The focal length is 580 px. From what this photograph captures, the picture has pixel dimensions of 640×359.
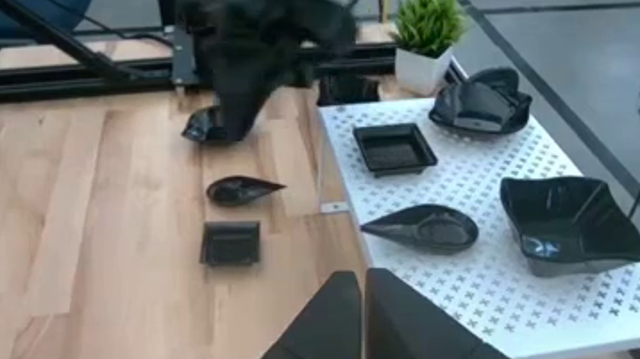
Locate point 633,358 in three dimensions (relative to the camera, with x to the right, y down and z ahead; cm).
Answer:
(29.0, 16.5, 53.2)

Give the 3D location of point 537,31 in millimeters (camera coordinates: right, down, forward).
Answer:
(1146, -782, 3088)

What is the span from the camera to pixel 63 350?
1.734ft

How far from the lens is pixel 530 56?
9.451 ft

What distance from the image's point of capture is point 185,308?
1.869 feet

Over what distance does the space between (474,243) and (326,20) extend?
0.217 metres

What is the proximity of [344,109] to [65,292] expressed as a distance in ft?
1.119

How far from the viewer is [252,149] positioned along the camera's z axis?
2.534ft

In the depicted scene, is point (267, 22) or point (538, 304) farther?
point (267, 22)

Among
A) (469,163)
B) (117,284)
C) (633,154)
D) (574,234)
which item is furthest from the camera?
(633,154)

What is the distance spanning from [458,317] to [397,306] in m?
0.338

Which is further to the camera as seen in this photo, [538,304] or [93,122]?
[93,122]

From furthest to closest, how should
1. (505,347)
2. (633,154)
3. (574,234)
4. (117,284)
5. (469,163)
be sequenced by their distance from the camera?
1. (633,154)
2. (117,284)
3. (469,163)
4. (574,234)
5. (505,347)

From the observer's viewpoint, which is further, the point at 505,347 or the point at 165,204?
the point at 165,204

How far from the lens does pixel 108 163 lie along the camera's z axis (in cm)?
74.4

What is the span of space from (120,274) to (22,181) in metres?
0.218

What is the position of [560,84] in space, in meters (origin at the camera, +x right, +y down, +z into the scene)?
(1.101, -0.433, 2.677)

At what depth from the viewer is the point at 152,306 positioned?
0.571 meters

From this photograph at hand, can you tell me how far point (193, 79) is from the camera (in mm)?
867

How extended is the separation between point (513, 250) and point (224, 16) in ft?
0.922

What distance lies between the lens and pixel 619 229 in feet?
1.389

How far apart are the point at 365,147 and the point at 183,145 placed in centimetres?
32.9

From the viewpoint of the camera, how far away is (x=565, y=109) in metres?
2.520
